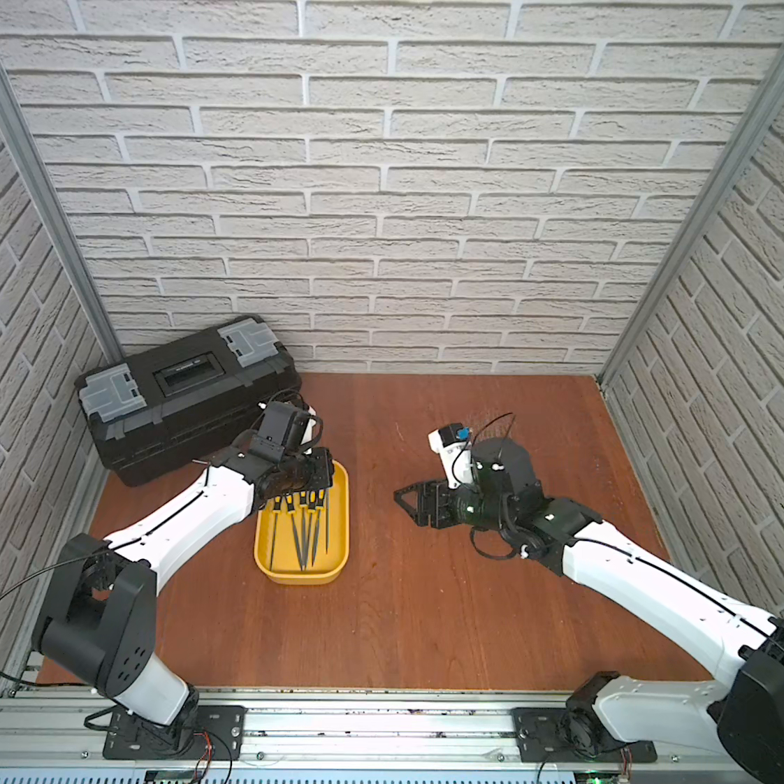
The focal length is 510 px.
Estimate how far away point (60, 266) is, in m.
1.000
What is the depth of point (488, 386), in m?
1.223
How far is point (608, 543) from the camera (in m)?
0.533
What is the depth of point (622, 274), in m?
1.058
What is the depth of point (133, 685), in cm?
48.8
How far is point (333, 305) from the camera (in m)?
1.121
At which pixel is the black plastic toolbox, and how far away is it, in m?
(147, 411), 0.933 m
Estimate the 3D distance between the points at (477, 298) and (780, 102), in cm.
54.7
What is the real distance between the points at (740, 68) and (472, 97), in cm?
40.4
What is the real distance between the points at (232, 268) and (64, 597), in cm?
76.5
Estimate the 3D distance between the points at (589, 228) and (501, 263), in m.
0.170
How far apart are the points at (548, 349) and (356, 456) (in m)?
0.537
